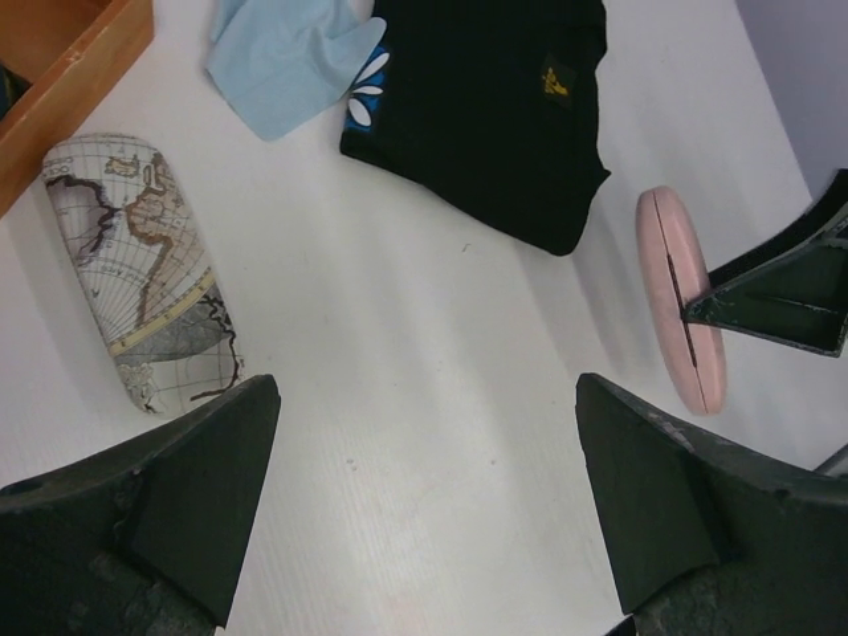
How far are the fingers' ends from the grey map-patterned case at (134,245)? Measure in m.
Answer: Around 0.193 m, I'd say.
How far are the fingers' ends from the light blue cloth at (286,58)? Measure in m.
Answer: Around 0.304 m, I'd say.
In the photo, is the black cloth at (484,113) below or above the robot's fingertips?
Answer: In the photo, the black cloth at (484,113) is above the robot's fingertips.
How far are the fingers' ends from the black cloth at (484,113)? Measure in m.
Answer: Around 0.308 m, I'd say.
